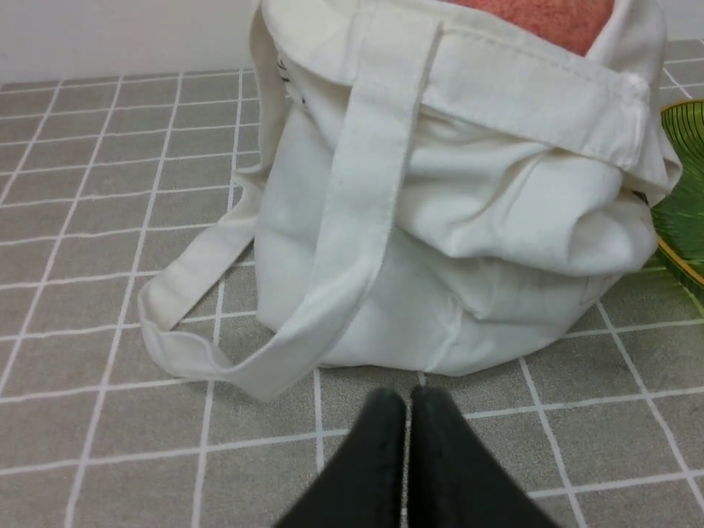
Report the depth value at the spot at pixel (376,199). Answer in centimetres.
17.1cm.
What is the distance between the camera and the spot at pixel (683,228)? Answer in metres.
0.369m.
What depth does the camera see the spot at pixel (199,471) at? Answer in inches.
11.0in.
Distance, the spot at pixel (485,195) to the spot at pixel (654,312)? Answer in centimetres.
20.3cm.
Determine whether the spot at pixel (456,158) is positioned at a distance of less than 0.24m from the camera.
Yes.
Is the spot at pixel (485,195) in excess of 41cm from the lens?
No.
